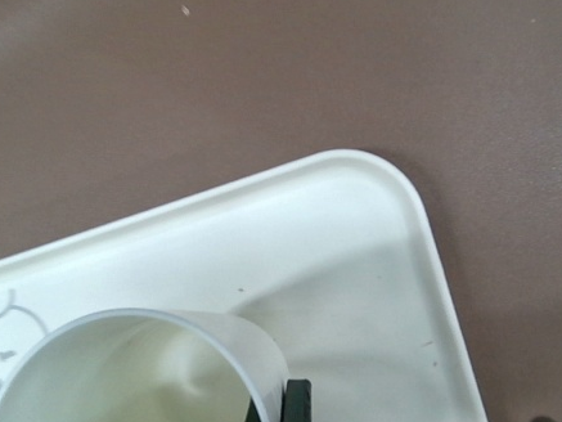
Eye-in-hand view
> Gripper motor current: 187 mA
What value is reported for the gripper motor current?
187 mA.
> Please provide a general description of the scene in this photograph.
A white tray with rounded corners and a raised rim rests on a plain brown surface. A white, cup-like container with a round opening is at the lower left, in front of the tray, and a small black part is visible at the bottom edge. Part of a grey printed design can be seen on the tray at the left.
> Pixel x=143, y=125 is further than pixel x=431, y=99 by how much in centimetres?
3.5 cm
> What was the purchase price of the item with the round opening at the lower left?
That cannot be determined from the photo.
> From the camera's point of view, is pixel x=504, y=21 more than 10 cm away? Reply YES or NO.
YES
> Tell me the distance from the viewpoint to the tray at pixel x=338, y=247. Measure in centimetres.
20.5 cm
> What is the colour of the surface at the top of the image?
Brown.
